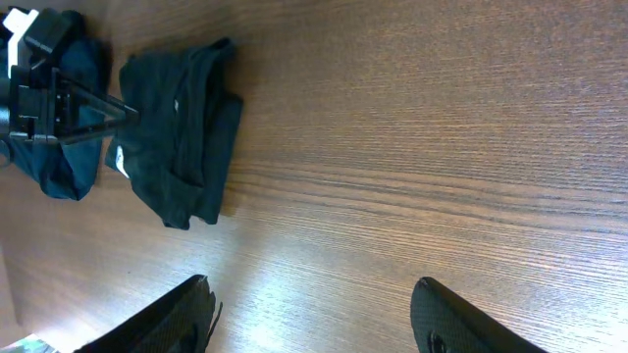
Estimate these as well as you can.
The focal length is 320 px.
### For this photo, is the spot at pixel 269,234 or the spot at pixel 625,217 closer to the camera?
spot at pixel 625,217

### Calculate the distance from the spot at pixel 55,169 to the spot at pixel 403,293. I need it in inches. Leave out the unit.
20.0

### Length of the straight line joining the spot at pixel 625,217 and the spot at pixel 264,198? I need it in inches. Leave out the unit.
10.8

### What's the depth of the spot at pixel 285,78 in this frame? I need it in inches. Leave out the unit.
11.6

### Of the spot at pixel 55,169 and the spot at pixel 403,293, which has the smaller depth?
spot at pixel 403,293

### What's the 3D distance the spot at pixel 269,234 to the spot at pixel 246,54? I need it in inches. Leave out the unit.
7.2

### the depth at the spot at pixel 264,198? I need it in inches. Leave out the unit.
12.9

